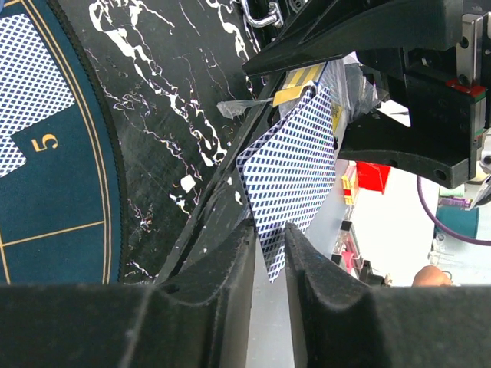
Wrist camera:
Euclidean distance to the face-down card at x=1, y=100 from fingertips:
7.7in.
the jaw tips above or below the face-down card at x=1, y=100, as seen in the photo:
Below.
